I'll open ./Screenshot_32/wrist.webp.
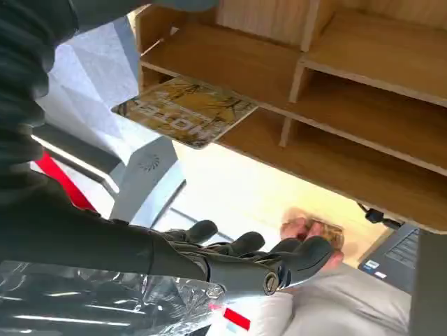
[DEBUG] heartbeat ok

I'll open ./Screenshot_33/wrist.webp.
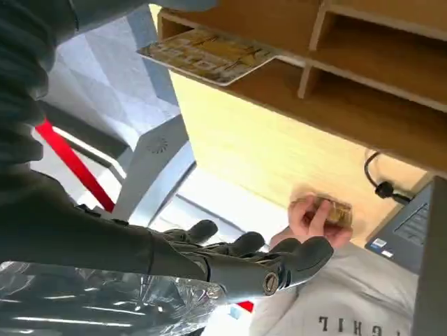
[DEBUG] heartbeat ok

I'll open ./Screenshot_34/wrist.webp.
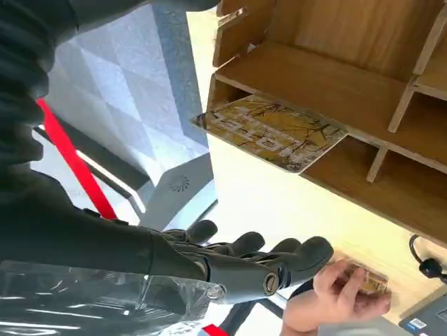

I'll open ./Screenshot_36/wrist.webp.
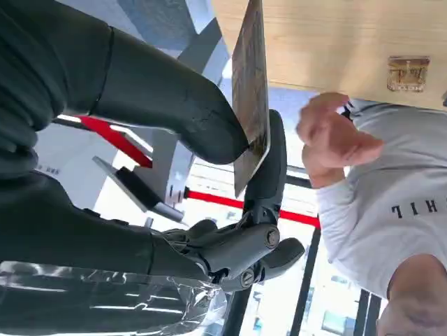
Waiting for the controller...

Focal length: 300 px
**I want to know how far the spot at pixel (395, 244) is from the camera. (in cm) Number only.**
63.2

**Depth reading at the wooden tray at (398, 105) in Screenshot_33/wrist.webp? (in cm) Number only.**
16.5

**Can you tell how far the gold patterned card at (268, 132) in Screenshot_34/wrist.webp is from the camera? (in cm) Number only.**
12.8

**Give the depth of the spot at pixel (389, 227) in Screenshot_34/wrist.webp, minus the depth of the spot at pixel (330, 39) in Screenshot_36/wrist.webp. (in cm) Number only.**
-10.6

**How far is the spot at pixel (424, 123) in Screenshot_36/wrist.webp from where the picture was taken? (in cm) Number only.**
69.3

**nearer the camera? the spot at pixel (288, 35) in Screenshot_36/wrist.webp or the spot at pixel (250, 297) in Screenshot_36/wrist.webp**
spot at pixel (288, 35) in Screenshot_36/wrist.webp

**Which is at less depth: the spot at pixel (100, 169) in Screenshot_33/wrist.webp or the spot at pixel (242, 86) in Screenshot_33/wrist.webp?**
spot at pixel (242, 86) in Screenshot_33/wrist.webp

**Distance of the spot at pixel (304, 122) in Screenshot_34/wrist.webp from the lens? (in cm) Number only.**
14.0

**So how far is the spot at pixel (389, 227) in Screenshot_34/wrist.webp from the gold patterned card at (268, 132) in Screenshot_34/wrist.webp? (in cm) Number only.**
28.5

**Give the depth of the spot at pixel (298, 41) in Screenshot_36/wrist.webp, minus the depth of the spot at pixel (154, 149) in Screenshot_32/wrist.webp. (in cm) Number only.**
-93.5

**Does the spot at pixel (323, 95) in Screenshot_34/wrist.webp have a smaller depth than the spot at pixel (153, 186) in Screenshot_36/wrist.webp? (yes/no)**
Yes

